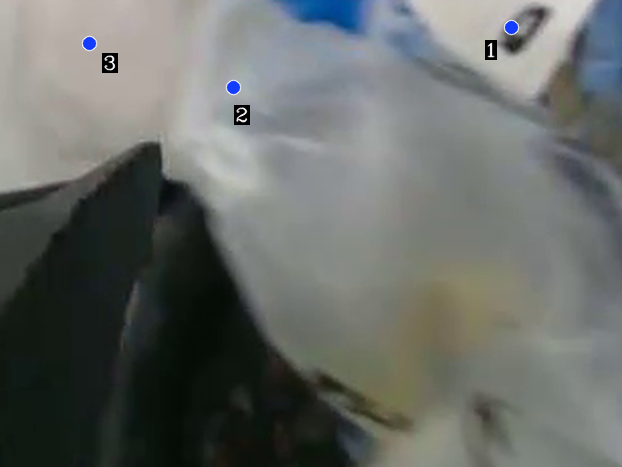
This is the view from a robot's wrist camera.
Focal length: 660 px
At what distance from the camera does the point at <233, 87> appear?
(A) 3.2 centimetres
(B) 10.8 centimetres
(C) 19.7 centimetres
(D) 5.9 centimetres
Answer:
(C)
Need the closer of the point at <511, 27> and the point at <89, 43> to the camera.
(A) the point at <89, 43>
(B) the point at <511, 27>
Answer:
(A)
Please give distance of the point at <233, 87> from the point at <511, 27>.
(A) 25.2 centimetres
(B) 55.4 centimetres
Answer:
(B)
